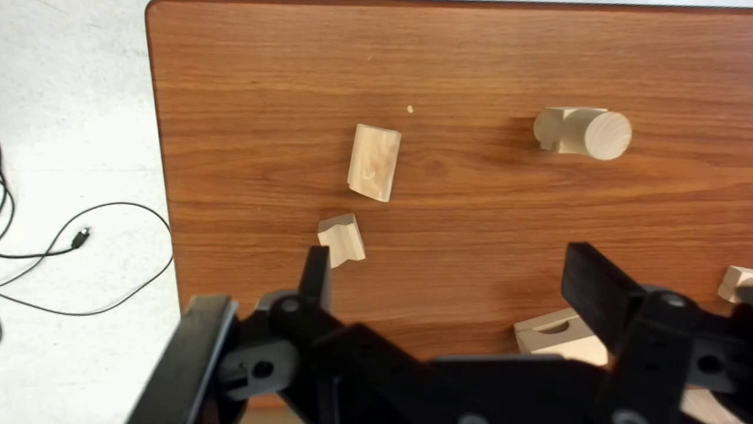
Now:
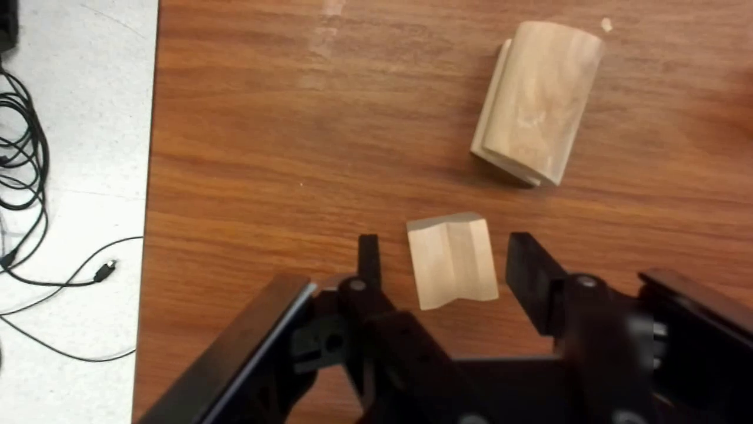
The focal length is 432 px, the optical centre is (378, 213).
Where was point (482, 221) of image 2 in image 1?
[354, 220]
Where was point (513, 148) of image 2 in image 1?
[362, 189]
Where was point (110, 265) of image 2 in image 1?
[84, 232]
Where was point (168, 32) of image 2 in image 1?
[166, 133]
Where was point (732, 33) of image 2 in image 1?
[472, 109]
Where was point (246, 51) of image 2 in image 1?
[216, 140]
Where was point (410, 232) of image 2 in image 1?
[319, 232]
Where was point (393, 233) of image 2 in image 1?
[311, 228]
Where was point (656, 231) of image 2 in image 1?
[447, 210]
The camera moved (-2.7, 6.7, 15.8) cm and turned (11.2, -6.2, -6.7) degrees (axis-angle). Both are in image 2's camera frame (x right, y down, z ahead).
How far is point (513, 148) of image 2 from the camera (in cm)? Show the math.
In image 1: (362, 189)
Lens distortion: small
With the camera's turn undone = (362, 189) rotated by (-11.2, 6.2, 6.7) degrees = (407, 275)
Shift in y = 275 − 148 = 127 px
Pixels from centre = 275 − 213 = 62 px
Depth = (focal length × move down − pixels from centre × move ahead) / shift = (432 × 6.7 − 62 × 15.8) / 127 = (2894.4 − 979.6) / 127 = 1914.8 / 127 = 15.1 cm
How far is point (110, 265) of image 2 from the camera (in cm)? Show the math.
In image 1: (84, 232)
Lens distortion: small
With the camera's turn undone = (84, 232) rotated by (-11.2, 6.2, 6.7) degrees = (138, 284)
Shift in x = 138 − 110 = 28 px
Pixels from centre = 138 − 378 = -240 px
Depth = (focal length × move right − pixels from centre × move ahead) / shift = (432 × (-2.7) − (-240) × 15.8) / 28 = (-1166.4 − (-3792)) / 28 = 2625.6 / 28 = 93.8 cm
